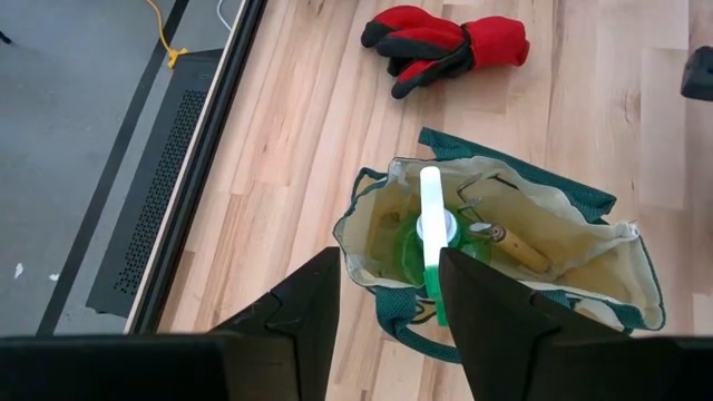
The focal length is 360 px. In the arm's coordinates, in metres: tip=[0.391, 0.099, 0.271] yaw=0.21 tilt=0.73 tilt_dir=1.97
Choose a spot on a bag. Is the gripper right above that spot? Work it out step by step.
Bag: at (599, 280)
Where the gripper would land: (410, 304)
Gap right in the picture ≈ 0.122 m
Gap up in the picture ≈ 0.015 m
Picture right, in the arm's axes = (cos(yaw), sin(yaw)) = (cos(0.21), sin(0.21)) = (0.978, 0.208)
Picture up, in the arm's axes = (-sin(yaw), cos(yaw)) = (-0.208, 0.978)
Move = gap right × picture right + gap up × picture up = 0.122 × (0.978, 0.208) + 0.015 × (-0.208, 0.978) = (0.116, 0.040) m
Goal = tip + move = (0.391, 0.099) + (0.116, 0.040) = (0.507, 0.139) m
Length of the move = √(0.116² + 0.040²) = 0.123 m
Lined up (within 0.02 m)? 0.123 ≥ 0.02, so no
